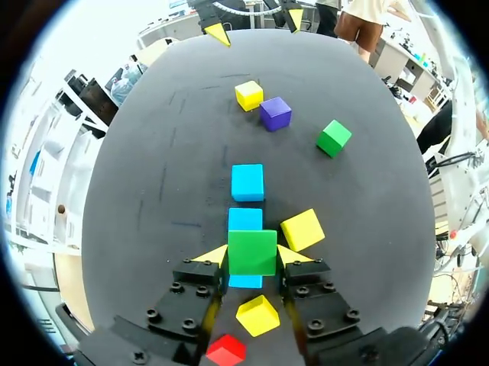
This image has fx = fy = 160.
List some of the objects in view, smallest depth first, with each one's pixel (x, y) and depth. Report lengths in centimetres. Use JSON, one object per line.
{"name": "yellow cube", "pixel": [257, 316], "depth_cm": 11.2}
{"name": "blue cube", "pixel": [244, 281], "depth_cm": 12.4}
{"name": "yellow cube", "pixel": [301, 231], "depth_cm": 13.5}
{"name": "blue cube", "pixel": [239, 219], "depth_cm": 14.2}
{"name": "blue cube", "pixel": [247, 184], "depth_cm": 15.1}
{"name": "purple cube", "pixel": [275, 113], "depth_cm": 17.8}
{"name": "yellow cube", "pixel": [249, 95], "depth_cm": 19.3}

